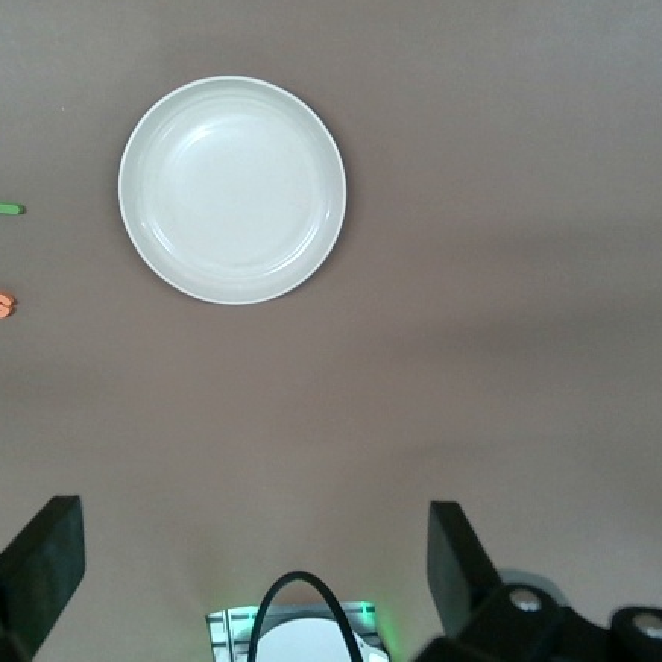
Operator: Give the straight-line distance between the beige plate located at [233, 189] and the tool tip. Reply in plain English.
Robot: Straight-line range from the fingertips to the beige plate located at [233, 189]: 40.6 cm.
